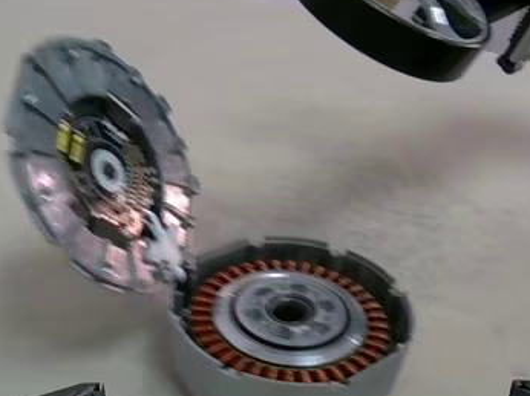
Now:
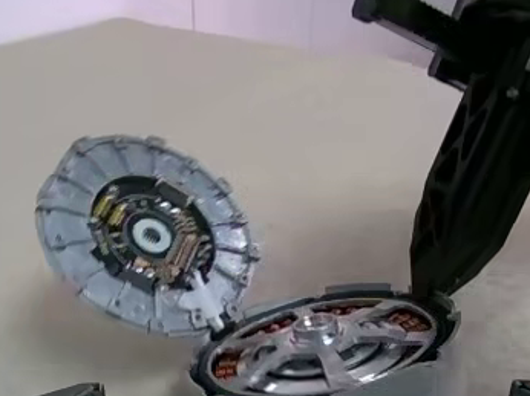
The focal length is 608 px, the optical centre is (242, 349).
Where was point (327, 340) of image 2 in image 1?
moved
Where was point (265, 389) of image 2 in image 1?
moved
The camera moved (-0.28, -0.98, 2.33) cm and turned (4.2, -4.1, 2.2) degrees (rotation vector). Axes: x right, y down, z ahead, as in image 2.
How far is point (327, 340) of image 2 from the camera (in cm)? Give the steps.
Match in image 1: it moved, so can't triangulate
Estimated depth ≈ 19.7 cm
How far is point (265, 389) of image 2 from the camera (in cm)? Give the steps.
Match in image 1: it moved, so can't triangulate
Estimated depth ≈ 18.3 cm
